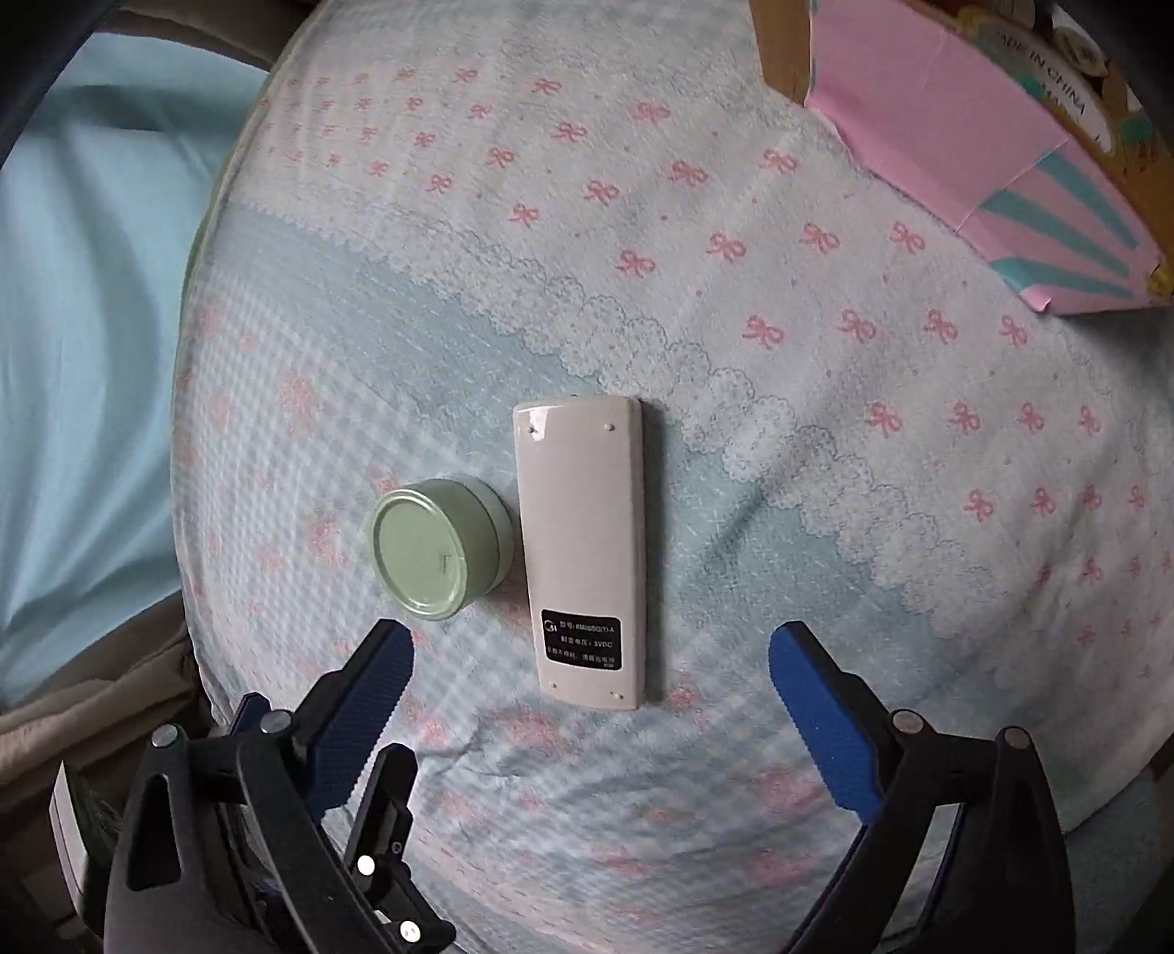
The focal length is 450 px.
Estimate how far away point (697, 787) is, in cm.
22.7
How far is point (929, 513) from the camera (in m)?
0.15
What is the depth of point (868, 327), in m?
0.14
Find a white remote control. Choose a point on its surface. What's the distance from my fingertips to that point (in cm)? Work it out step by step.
Where the fingertips would meet: at (592, 626), depth ≈ 12.9 cm
White remote control: at (580, 448), depth ≈ 18.7 cm
Forward = object depth - fingertip depth = 18.7 - 12.9 = 5.8 cm
Right of the fingertips ≈ -0.4 cm
Down from the fingertips ≈ -5.9 cm
Straight-line distance = √(forward² + right² + down²) = √(5.8² + (-0.4)² + (-5.9)²) = 8.3 cm
